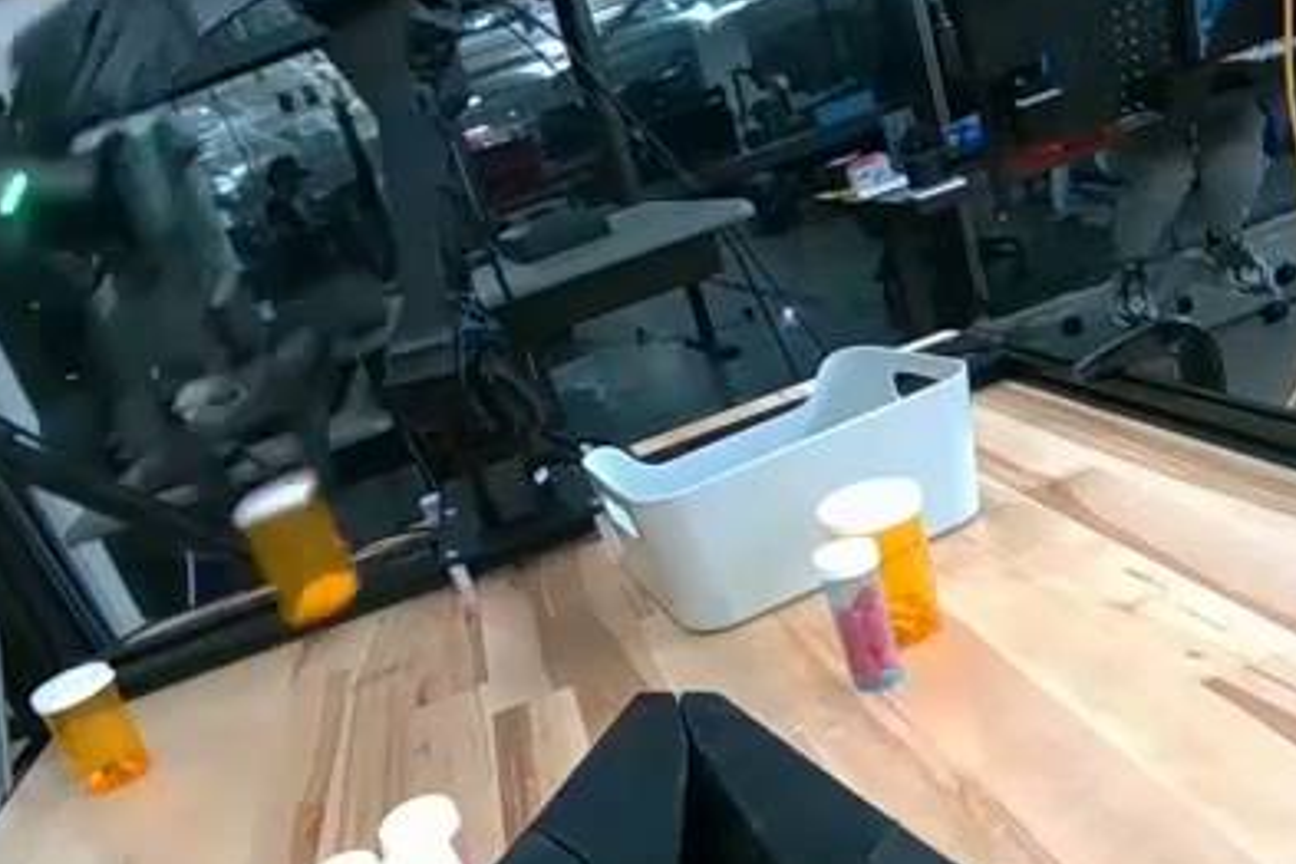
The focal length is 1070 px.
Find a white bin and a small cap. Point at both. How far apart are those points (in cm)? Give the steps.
White bin: at (710, 512), depth ≈ 51.9 cm
Small cap: at (878, 502), depth ≈ 48.0 cm
Offset in the image plane ≈ 7.1 cm
Depth offset = 51.9 - 48.0 = 3.9 cm
Distance = √(offset in the image plane² + depth offset²) = √(7.1² + 3.9²) = 8.1 cm
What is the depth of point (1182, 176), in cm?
287.3
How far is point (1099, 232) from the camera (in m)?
3.523
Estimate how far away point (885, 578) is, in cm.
46.4
